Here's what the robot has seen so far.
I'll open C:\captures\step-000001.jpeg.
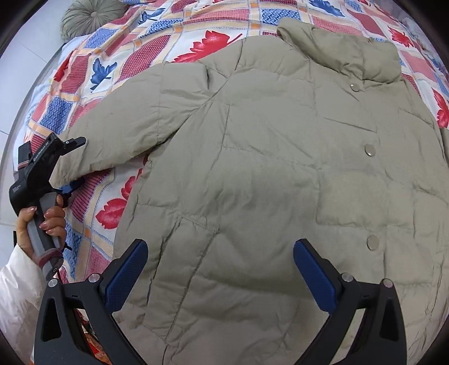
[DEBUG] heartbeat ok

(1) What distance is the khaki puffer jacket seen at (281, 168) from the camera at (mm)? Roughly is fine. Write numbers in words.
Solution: one hundred fifty millimetres
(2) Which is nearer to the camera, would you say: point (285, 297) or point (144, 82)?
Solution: point (285, 297)
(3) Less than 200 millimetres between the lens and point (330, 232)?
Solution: yes
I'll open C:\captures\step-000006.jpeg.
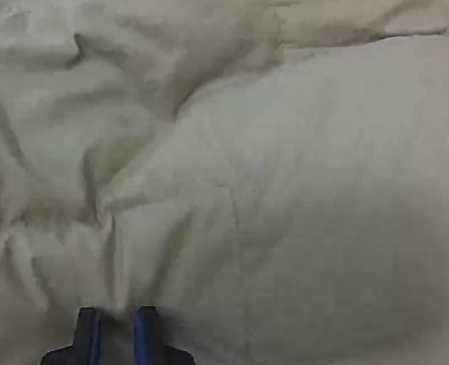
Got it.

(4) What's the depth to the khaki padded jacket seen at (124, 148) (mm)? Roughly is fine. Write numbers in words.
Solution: one hundred twenty-five millimetres
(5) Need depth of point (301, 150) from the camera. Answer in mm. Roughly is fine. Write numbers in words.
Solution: one hundred fourteen millimetres
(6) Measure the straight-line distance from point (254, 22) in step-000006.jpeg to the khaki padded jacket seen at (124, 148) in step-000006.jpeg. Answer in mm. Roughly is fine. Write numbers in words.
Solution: sixty-nine millimetres
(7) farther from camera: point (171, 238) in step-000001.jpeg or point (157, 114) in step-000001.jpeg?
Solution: point (157, 114) in step-000001.jpeg
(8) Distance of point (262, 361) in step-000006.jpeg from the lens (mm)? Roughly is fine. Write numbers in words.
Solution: one hundred two millimetres
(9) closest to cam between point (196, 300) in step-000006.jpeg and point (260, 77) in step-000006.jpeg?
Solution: point (196, 300) in step-000006.jpeg
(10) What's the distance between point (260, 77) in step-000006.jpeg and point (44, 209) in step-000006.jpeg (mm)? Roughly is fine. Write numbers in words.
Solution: eighty-eight millimetres
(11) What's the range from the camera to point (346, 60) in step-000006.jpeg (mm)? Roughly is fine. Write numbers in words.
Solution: one hundred twenty-nine millimetres
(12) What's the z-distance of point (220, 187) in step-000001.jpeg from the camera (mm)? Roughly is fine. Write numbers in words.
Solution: one hundred fifty-six millimetres
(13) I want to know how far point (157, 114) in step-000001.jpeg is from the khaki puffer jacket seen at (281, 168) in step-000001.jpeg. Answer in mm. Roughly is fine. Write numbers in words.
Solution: one hundred fifty-six millimetres
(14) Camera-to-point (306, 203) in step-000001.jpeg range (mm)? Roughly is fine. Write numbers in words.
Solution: one hundred thirty-six millimetres
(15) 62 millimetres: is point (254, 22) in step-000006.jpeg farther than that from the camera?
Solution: yes
